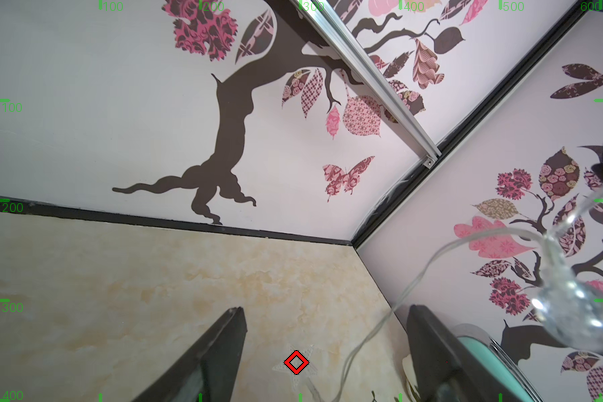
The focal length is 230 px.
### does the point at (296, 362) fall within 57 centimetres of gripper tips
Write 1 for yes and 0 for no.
1

